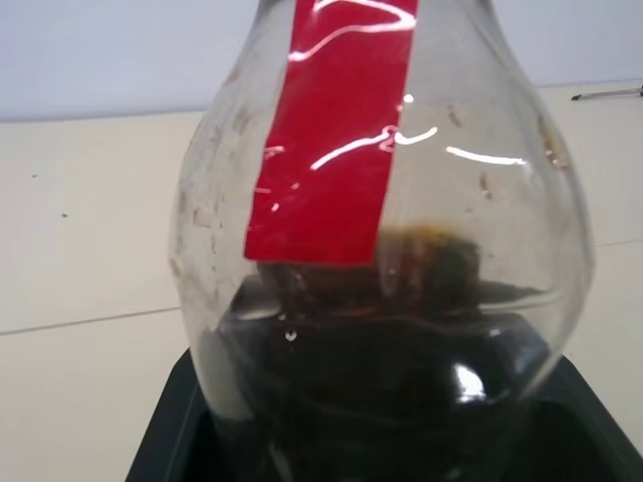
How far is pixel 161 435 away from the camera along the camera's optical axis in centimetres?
6.1

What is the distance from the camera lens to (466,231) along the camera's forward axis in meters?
0.174

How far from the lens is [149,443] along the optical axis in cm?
6.1

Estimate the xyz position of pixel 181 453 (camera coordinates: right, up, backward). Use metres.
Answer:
(-0.021, -0.031, -0.058)

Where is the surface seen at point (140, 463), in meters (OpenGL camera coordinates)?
(-0.027, -0.033, -0.059)

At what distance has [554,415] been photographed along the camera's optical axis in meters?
0.064

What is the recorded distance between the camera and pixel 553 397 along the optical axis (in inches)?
2.51

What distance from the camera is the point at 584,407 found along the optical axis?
6.5cm

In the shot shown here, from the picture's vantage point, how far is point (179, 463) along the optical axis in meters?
0.057

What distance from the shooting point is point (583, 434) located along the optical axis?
0.199 feet

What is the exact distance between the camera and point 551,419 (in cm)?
6.4
